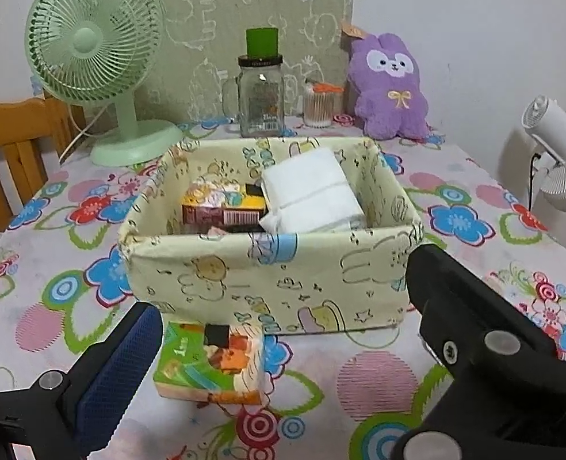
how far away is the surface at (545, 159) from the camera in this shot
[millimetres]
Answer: 627 millimetres
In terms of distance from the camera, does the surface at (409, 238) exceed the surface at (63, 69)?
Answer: no
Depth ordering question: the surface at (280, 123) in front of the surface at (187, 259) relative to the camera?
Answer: no
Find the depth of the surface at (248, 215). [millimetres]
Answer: 300 millimetres
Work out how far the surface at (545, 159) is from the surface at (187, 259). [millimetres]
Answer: 790 millimetres
